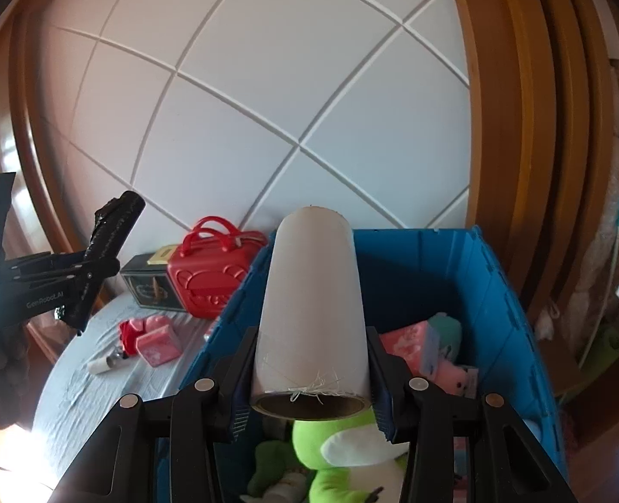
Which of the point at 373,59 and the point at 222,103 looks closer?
the point at 373,59

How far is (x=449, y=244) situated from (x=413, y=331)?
7.71 inches

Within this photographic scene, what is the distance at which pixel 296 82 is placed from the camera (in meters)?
0.547

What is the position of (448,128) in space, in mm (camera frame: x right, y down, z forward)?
(346, -314, 551)

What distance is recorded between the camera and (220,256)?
0.641 m

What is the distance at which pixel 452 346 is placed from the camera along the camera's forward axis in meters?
0.376

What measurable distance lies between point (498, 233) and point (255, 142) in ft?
2.206

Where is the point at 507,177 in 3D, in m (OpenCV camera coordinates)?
(0.463, -0.181, 0.481)

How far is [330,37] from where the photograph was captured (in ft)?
1.550

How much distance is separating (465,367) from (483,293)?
4.74 inches

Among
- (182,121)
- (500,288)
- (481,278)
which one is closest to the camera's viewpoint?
(500,288)

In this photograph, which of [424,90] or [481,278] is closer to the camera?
[481,278]

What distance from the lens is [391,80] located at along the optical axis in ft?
1.687

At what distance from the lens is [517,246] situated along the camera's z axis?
532 millimetres

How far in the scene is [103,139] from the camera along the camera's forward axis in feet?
2.126

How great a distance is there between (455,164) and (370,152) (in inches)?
9.18

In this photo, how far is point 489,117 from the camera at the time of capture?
0.421 m
